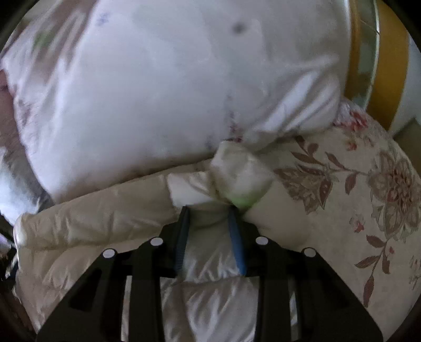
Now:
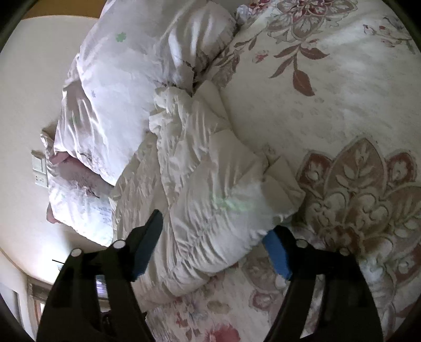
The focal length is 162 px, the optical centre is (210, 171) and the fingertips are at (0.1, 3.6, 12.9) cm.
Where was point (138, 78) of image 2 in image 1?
[214, 80]
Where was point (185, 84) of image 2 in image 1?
[250, 147]
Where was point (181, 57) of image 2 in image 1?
[287, 115]
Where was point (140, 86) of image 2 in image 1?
[201, 97]
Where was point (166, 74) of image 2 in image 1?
[254, 117]
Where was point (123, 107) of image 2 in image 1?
[129, 98]
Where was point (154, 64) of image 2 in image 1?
[259, 89]
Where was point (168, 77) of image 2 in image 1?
[248, 123]
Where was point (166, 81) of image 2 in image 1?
[240, 127]
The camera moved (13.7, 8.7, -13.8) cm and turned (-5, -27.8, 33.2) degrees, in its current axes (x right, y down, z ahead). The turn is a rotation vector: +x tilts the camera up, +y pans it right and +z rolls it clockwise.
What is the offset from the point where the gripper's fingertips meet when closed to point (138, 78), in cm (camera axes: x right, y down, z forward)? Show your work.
In image 1: (214, 80)
Lens distortion: too large to triangulate
Estimated depth ≈ 23.2 cm
Right of the camera ≈ -12.7 cm
Down from the camera ≈ -16.6 cm
Offset = (right, down, depth) − fingertips = (-12.7, -16.6, 23.2) − (0.1, 3.6, 12.9) = (-12.8, -20.2, 10.3) cm
Between the fingers? no
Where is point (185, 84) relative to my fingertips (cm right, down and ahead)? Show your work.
In image 1: (250, 147)
Lens distortion: significant, but it mostly cancels in the depth
Corrected for the turn = (250, 147) rotated by (5, 27.8, -33.2) degrees = (317, 75)
Parallax in x = 317 − 185 = 132 px
Pixels from centre = 317 − 210 = 107 px
Depth = (focal length × move right − pixels from centre × move ahead) / parallax = (162 × 13.7 − 107 × (-13.8)) / 132 = (2219.4 − (-1476.6)) / 132 = 3696 / 132 = 28.0 cm
Right of the camera ≈ -4.9 cm
Down from the camera ≈ -17.1 cm
Offset = (right, down, depth) − fingertips = (-4.9, -17.1, 28.0) − (0.1, 3.6, 12.9) = (-5.0, -20.7, 15.1) cm
Between the fingers? no
